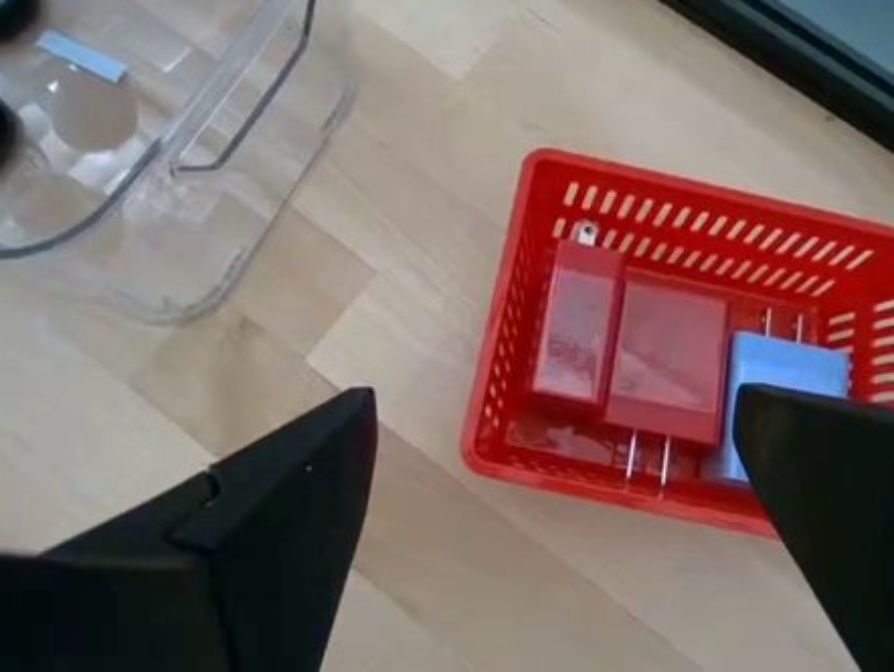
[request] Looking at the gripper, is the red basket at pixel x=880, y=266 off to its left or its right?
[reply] right
